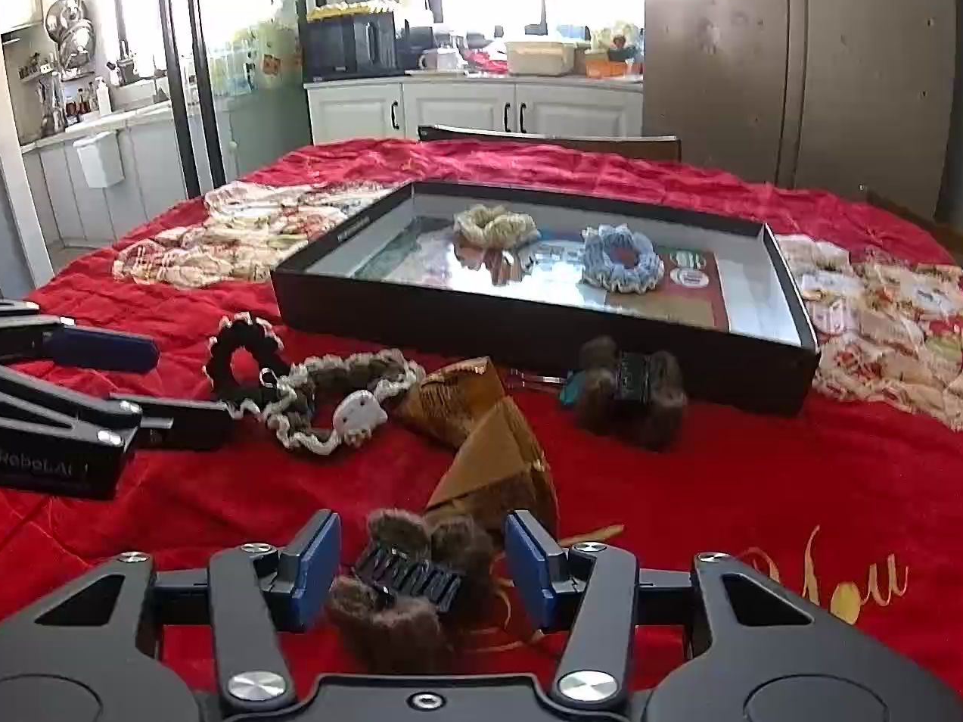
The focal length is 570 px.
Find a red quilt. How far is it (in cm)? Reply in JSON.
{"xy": [892, 515], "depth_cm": 18.6}
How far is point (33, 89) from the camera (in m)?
2.879
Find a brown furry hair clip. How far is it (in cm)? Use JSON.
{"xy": [417, 576], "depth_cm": 16.7}
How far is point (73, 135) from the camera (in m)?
2.573
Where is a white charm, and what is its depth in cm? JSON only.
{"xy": [358, 415], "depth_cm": 25.0}
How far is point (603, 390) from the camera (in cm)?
24.3
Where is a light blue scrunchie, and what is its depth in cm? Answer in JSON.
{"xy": [602, 272], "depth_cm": 36.2}
